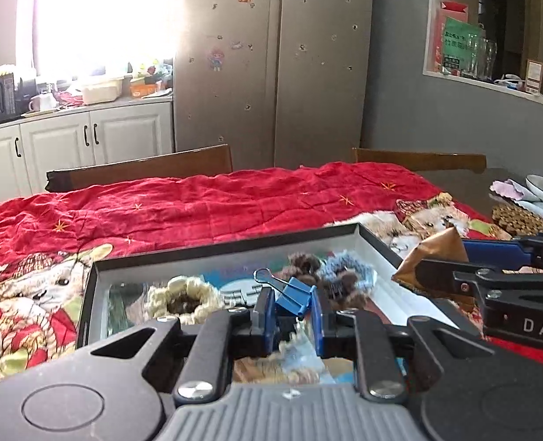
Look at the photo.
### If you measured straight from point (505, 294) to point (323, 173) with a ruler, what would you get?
around 21.7 inches

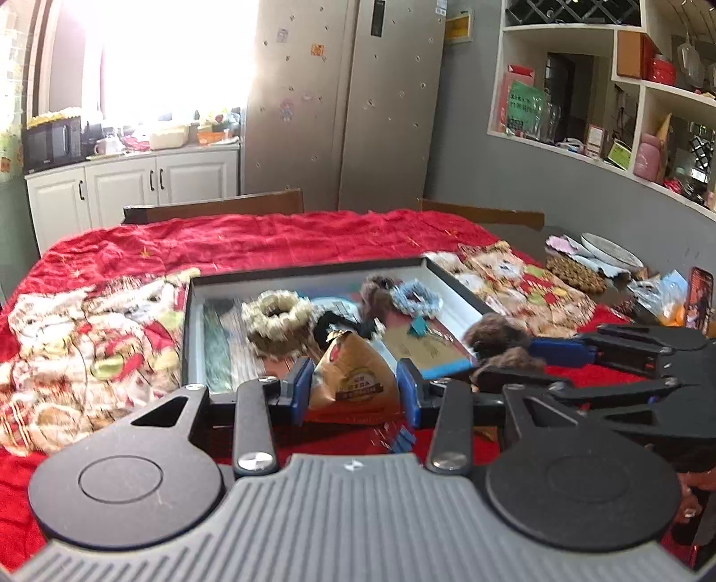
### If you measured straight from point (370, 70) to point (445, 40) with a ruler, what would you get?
around 20.9 inches

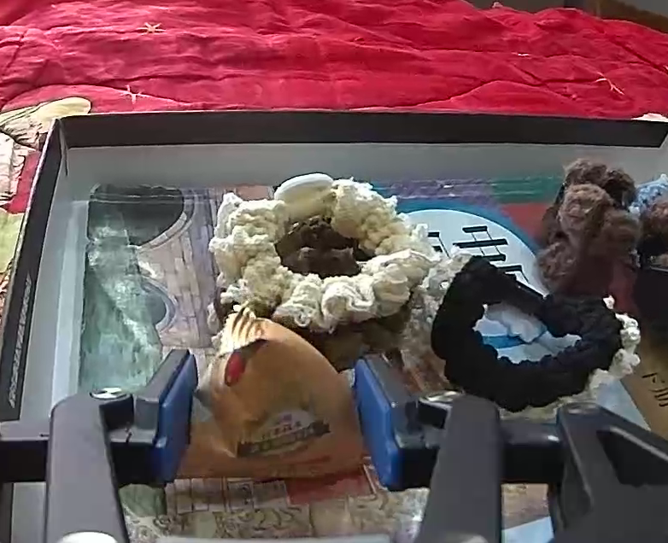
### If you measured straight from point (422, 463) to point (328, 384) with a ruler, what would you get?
around 1.7 inches

